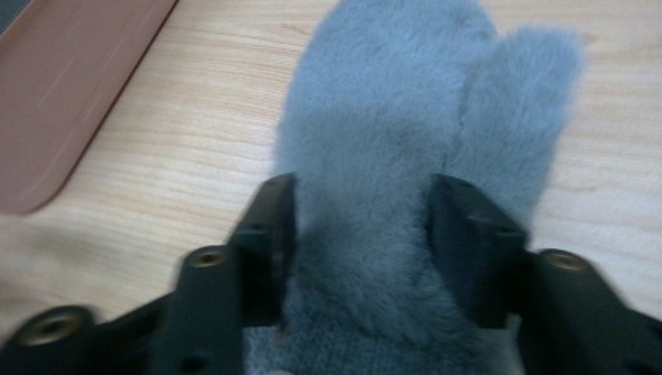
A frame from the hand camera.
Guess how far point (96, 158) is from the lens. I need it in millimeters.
Roughly 221 mm from the viewpoint.
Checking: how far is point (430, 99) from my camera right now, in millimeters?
105 mm or so.
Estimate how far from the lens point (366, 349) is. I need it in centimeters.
Around 8.6 cm.
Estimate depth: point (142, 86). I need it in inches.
9.6 in.
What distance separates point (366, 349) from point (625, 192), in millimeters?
Estimated: 144 mm.
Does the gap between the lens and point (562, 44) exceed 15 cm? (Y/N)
N
